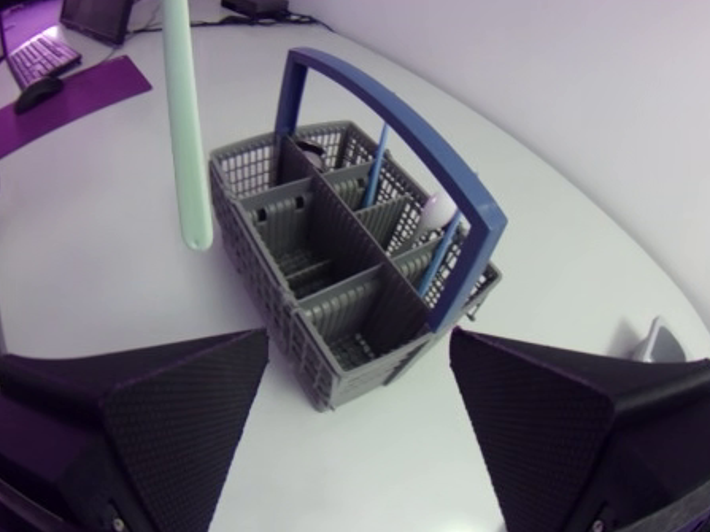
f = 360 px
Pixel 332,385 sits 8.8 inches from the camera.
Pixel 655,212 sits 20.0 inches from the camera.
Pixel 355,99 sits 24.2 inches from the camera.
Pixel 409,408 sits 12.1 inches from the camera.
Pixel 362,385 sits 10.0 inches from the camera.
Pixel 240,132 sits 19.4 inches from the camera.
